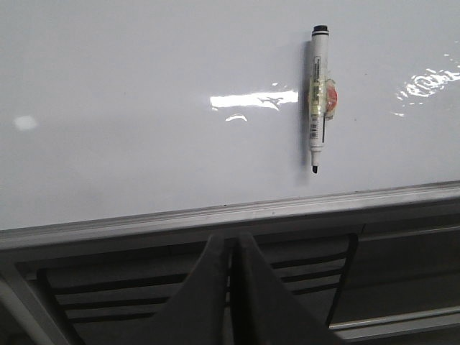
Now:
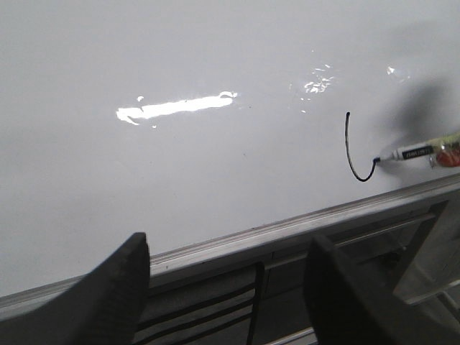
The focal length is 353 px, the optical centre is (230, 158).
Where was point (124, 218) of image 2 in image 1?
[241, 164]
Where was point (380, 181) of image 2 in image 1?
out of view
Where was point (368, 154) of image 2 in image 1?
out of view
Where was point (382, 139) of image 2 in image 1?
out of view
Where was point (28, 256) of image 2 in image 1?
[165, 184]
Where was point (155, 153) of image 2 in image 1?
[274, 109]
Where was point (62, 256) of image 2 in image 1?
[190, 189]
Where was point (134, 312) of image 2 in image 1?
on the gripper
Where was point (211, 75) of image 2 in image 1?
[333, 40]
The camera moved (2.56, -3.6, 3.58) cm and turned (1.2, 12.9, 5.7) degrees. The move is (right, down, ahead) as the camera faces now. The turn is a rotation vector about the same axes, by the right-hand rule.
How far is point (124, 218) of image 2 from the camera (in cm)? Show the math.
Same point in image 1: (241, 164)
Lens distortion: small
With the camera's turn undone = (241, 164) rotated by (-1.2, -12.9, -5.7) degrees = (162, 174)
Shift in y = 174 − 218 = -44 px
Pixels from centre = 174 − 158 = 16 px
Depth = (focal length × move down − pixels from centre × move ahead) / shift = (353 × (-3.6) − 16 × 3.58) / (-44) = (-1270.8 − 57.28) / (-44) = -1328.08 / (-44) = 30.2 cm
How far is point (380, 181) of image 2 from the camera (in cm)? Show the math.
Same point in image 1: out of view, so can't triangulate
Estimated depth ≈ 39.5 cm
